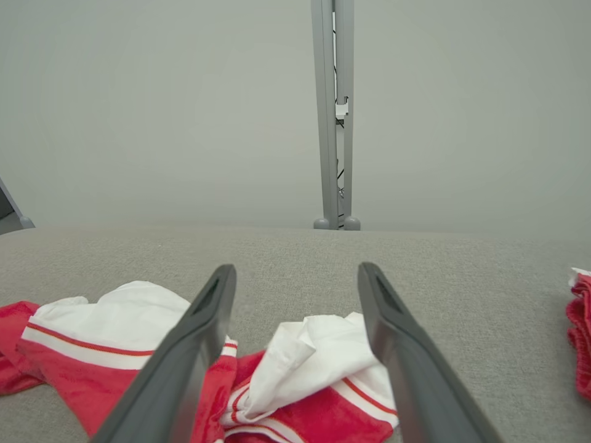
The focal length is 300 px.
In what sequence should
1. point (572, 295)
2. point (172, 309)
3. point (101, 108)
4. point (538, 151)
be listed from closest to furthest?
point (172, 309) < point (572, 295) < point (538, 151) < point (101, 108)

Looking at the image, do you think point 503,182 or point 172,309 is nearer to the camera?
point 172,309

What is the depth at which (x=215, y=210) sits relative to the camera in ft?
2.595

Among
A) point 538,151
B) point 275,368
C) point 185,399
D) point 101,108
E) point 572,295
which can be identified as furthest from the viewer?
point 101,108

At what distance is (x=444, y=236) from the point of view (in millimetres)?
395

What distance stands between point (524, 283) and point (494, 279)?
0.026 meters

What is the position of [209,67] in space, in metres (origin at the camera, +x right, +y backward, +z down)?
(-0.175, -0.635, -0.311)

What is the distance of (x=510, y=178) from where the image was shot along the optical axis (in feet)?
1.998

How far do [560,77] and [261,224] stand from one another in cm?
64.6

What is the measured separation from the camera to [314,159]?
2.223 ft

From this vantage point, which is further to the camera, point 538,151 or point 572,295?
point 538,151

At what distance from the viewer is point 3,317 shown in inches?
9.91

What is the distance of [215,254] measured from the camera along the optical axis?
388 millimetres

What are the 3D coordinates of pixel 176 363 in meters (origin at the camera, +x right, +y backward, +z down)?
(-0.027, -0.066, 0.032)

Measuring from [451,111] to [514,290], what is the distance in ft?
1.339

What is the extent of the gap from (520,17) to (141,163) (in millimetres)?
820

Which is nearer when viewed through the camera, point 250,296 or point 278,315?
point 278,315

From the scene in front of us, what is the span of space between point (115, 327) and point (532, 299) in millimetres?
357

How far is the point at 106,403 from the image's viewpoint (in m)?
0.176

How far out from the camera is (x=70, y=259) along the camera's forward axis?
0.415 meters

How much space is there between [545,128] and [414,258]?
0.434 meters

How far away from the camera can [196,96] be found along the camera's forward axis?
0.667 meters

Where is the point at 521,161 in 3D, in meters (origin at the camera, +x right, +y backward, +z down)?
(0.435, -0.591, -0.116)
